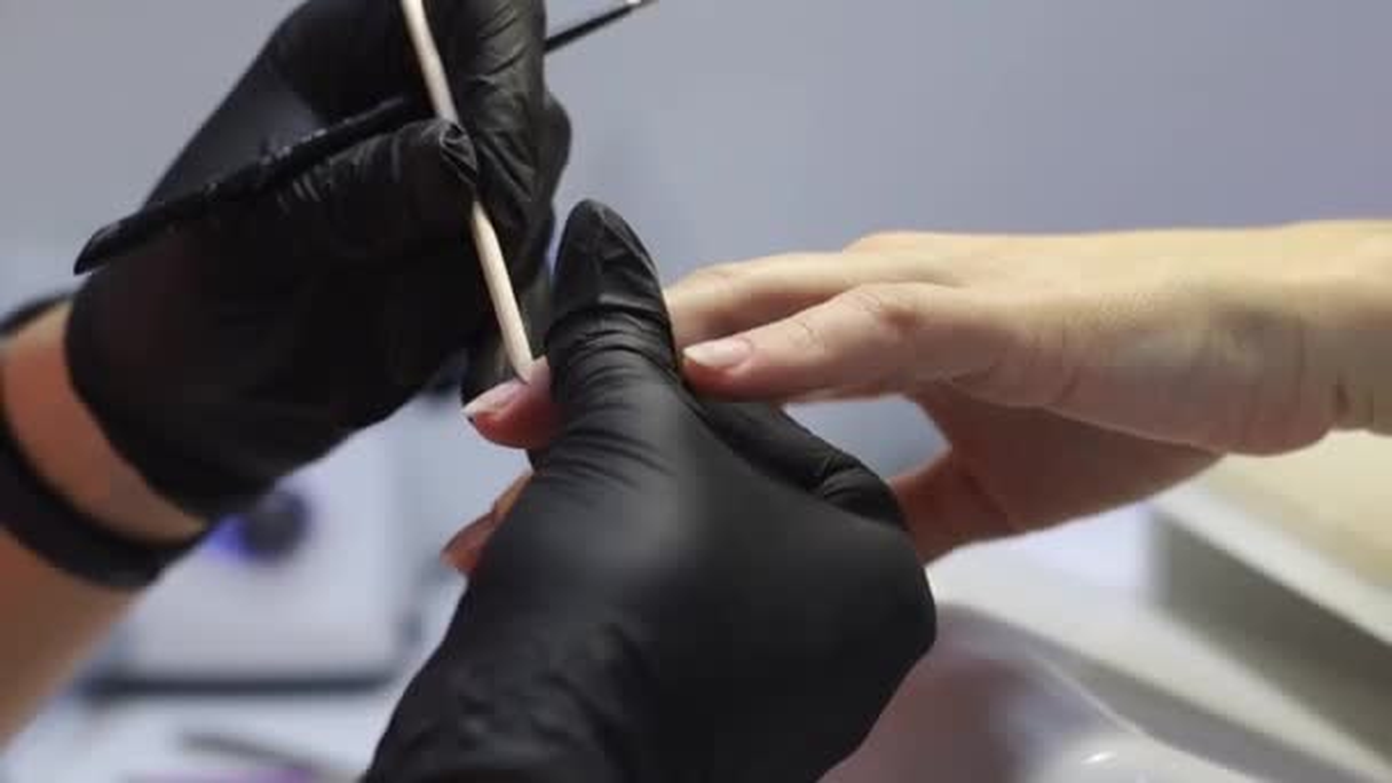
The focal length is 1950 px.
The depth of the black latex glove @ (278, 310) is 17 in.
